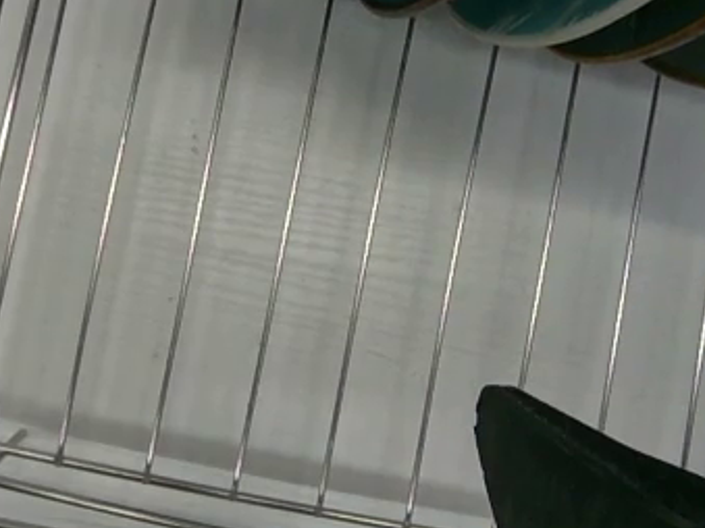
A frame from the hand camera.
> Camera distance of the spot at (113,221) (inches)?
~11 inches
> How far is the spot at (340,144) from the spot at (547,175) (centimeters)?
~8 centimeters
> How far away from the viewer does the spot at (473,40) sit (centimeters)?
~31 centimeters
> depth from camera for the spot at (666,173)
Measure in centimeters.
~32 centimeters
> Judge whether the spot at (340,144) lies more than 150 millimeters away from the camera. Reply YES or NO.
YES
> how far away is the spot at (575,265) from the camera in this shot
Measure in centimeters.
~31 centimeters
